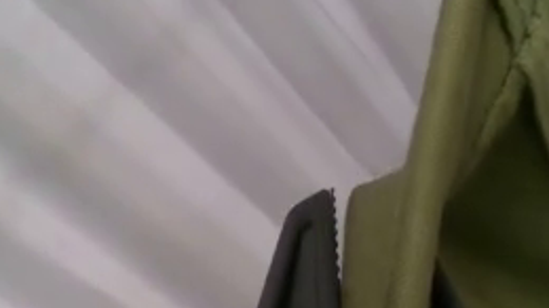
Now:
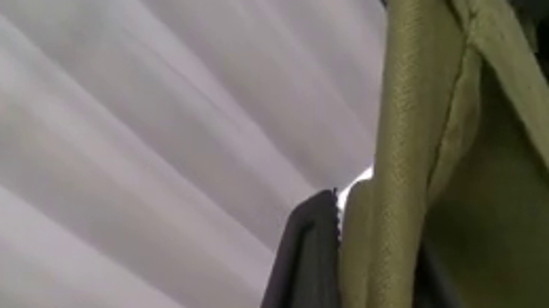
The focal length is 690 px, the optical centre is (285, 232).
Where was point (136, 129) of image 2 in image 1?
[278, 65]
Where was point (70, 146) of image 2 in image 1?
[214, 75]
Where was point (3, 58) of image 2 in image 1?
out of view
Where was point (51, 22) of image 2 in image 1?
out of view
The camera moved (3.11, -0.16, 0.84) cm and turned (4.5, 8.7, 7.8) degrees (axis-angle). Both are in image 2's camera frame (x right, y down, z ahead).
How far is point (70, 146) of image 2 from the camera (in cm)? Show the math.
Match in image 1: (214, 75)
Lens distortion: small
With the camera's turn undone = (214, 75) rotated by (-4.5, -8.7, -7.8) degrees = (90, 146)
Shift in x = 90 − 70 = 20 px
Pixels from centre = 90 − 285 = -195 px
Depth = (focal length × move right − pixels from centre × move ahead) / shift = (690 × 3.11 − (-195) × 0.84) / 20 = (2145.9 − (-163.8)) / 20 = 2309.7 / 20 = 115.5 cm
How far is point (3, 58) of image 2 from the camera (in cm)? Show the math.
Match in image 1: out of view, so can't triangulate
Depth ≈ 103.4 cm
